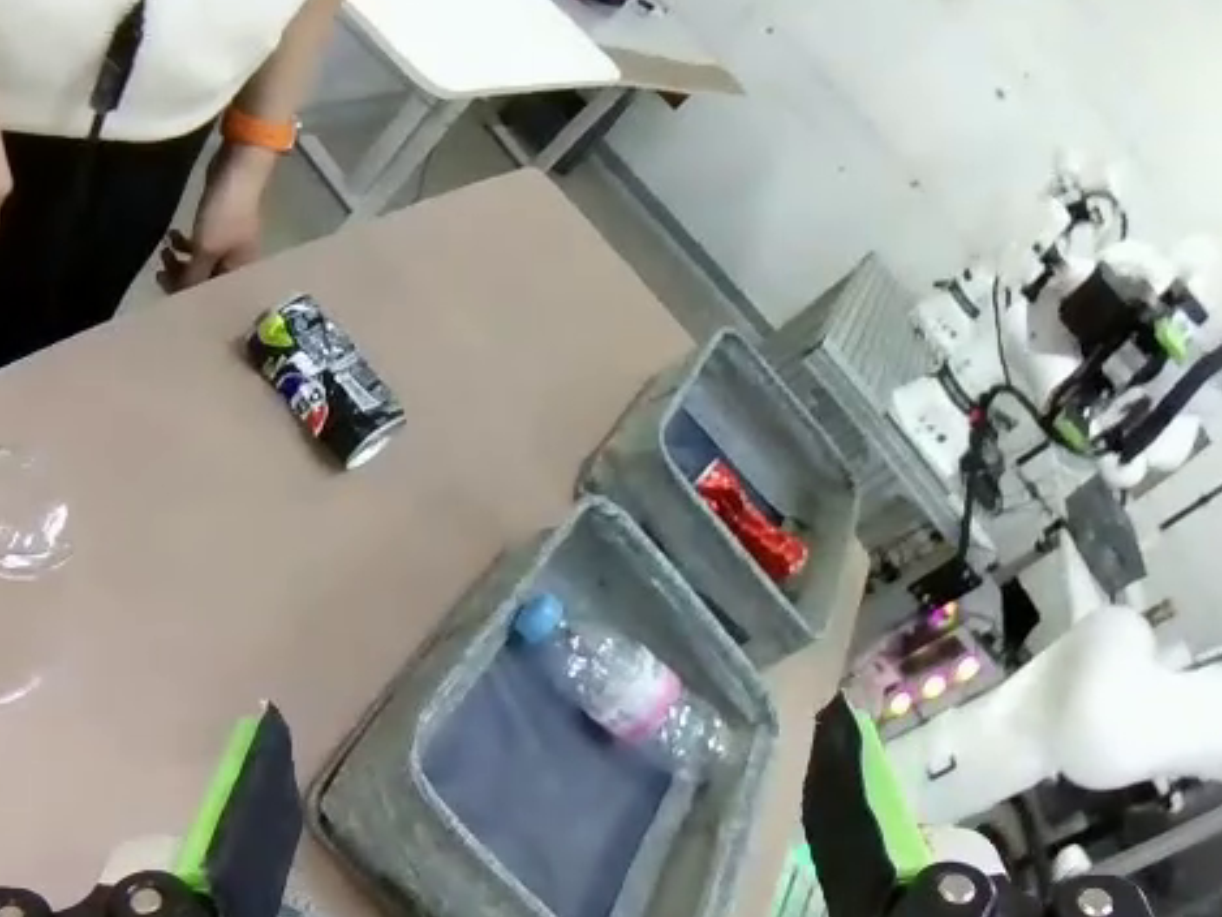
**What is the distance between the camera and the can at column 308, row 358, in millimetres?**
Looks like 585 mm.

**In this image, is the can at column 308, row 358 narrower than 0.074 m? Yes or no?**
yes

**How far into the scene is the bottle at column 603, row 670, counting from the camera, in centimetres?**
Somewhere near 58.8 cm.

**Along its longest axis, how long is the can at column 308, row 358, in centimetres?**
It's about 11.2 cm long.

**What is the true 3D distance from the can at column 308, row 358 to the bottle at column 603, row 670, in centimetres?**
Around 27.1 cm, point to point.

